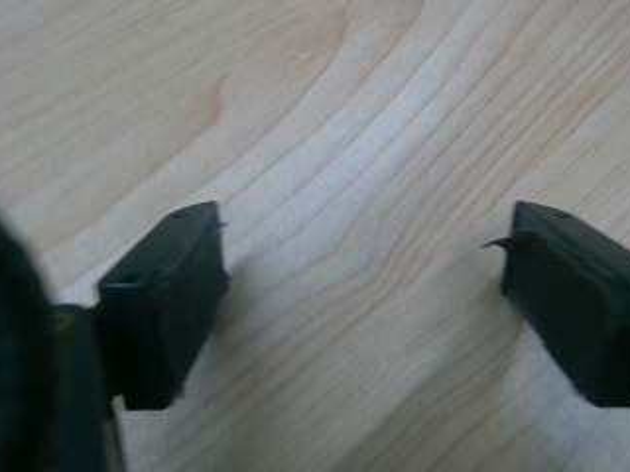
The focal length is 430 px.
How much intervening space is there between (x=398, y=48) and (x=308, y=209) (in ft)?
0.218

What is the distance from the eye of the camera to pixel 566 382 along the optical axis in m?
0.094

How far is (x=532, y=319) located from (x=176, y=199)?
0.092 metres

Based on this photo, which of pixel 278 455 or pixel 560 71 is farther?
pixel 560 71

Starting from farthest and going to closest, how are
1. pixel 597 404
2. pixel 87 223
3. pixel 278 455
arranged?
pixel 87 223 > pixel 278 455 > pixel 597 404

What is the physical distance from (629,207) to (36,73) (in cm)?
18.2

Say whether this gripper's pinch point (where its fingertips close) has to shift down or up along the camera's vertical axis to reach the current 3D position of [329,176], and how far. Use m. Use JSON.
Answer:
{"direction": "up", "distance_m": 0.019}

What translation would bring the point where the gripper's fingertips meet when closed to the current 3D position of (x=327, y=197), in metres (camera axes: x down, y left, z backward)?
(-0.012, 0.012, -0.005)

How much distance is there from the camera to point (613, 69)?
0.132 metres

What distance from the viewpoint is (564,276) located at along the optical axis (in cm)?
7.3

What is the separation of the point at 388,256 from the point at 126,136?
84 mm

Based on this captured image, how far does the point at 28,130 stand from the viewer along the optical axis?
0.130 metres

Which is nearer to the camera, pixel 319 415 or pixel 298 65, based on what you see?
pixel 319 415

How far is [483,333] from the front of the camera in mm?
99

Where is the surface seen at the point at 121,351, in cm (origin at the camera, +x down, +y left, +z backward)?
(1.7, 2.9, -6.6)

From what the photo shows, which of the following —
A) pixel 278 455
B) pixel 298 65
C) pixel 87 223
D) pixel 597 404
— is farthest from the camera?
pixel 298 65

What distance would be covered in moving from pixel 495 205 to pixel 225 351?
7.9 cm

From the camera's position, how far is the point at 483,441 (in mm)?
90

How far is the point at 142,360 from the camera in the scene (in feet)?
0.217

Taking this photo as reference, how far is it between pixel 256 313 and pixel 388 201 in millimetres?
45

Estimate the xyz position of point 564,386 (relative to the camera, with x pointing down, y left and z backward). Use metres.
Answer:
(0.034, -0.056, -0.094)

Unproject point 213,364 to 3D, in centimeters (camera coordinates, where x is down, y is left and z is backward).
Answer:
(3.0, 2.3, -9.9)

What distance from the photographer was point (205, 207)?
9.0 centimetres

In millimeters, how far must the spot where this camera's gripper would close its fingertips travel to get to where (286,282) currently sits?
24

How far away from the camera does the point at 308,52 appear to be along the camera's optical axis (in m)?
0.139

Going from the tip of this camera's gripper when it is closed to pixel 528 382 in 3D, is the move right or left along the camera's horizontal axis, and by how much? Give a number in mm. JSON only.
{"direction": "right", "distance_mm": 33}

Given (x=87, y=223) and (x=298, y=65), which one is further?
(x=298, y=65)
